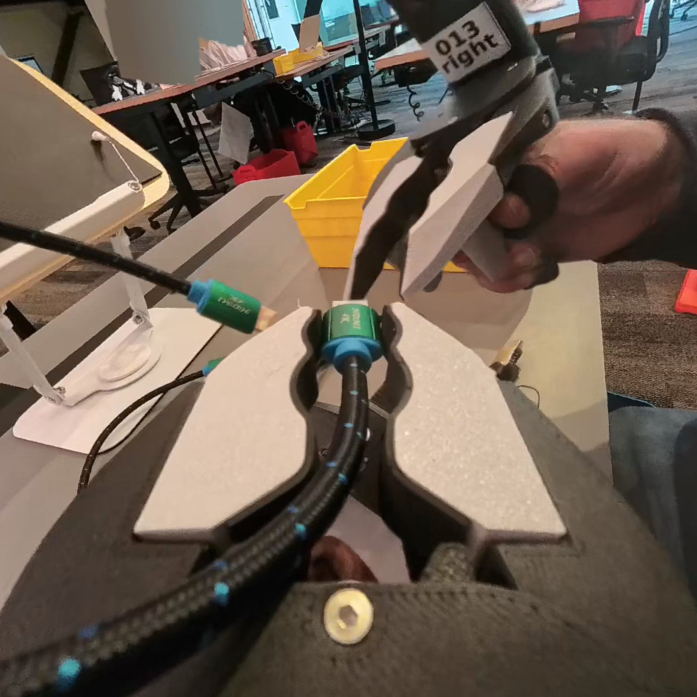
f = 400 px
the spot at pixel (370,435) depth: 27.9 centimeters
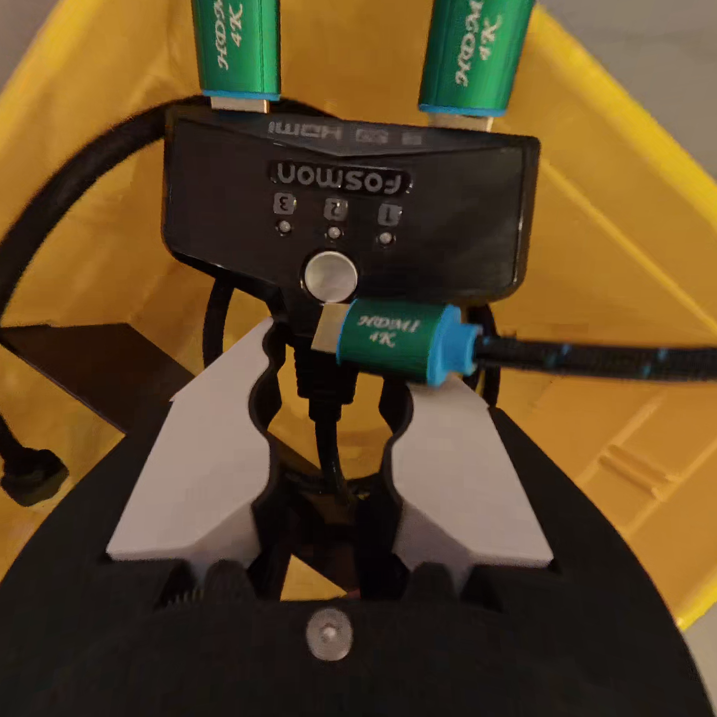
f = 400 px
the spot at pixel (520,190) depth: 9.4 centimeters
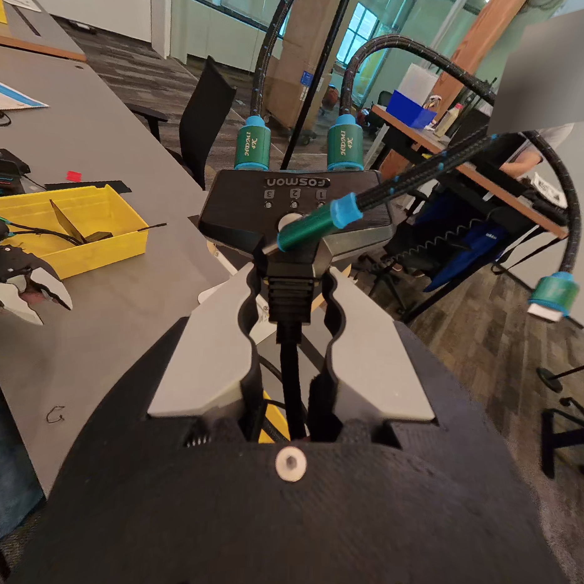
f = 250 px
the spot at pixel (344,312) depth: 9.7 centimeters
